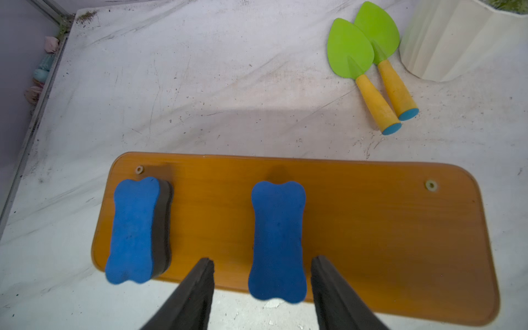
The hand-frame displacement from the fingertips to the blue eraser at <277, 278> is 10 millimetres to the right, 25 millimetres down and 10 millimetres forward.
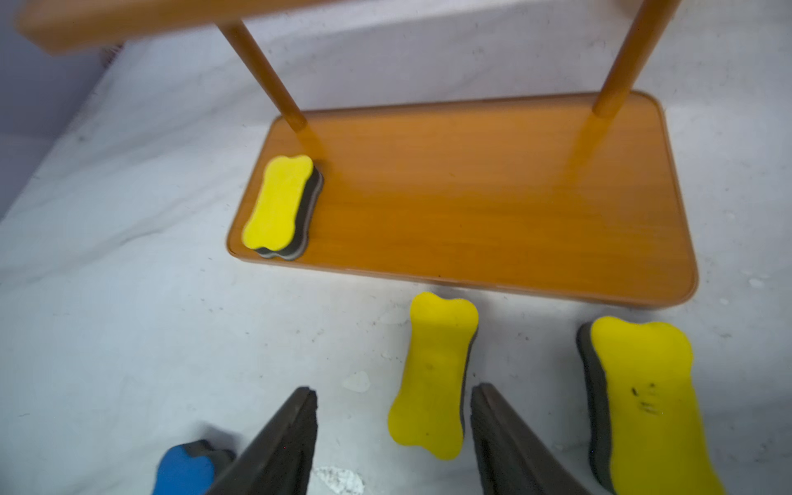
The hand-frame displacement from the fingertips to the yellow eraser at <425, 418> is 16 millimetres to the right, 44 millimetres down and 23 millimetres forward.
